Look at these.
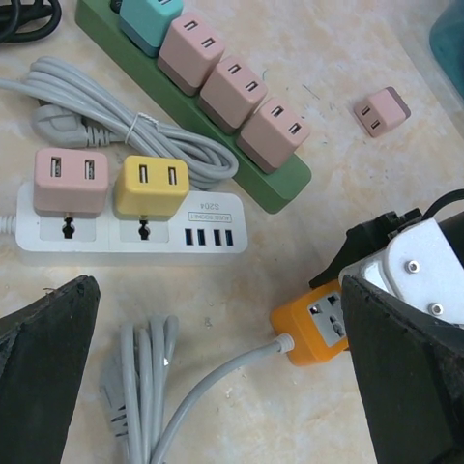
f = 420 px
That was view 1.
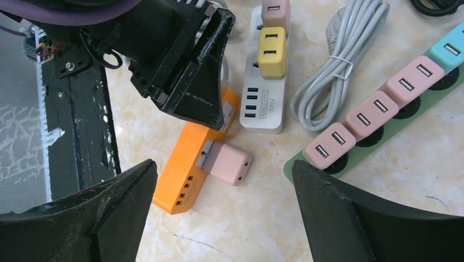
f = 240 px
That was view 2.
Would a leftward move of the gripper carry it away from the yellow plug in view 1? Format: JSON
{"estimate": false}
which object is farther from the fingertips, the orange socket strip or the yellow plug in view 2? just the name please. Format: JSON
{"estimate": "yellow plug"}
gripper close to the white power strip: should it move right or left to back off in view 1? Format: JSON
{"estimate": "right"}
